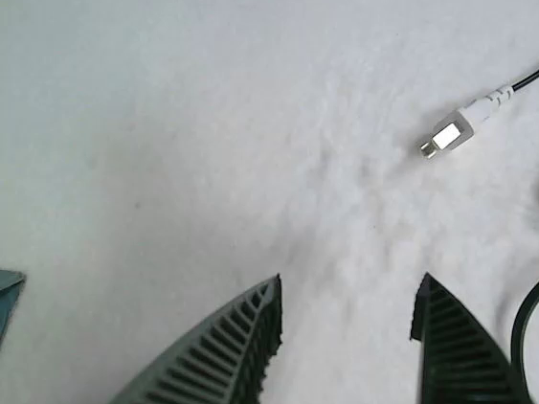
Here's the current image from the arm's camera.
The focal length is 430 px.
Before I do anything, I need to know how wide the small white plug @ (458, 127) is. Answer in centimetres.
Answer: 1.0 cm.
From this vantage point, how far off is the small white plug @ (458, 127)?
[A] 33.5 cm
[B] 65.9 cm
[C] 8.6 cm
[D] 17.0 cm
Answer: D
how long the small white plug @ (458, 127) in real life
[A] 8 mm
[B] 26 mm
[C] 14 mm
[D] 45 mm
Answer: D
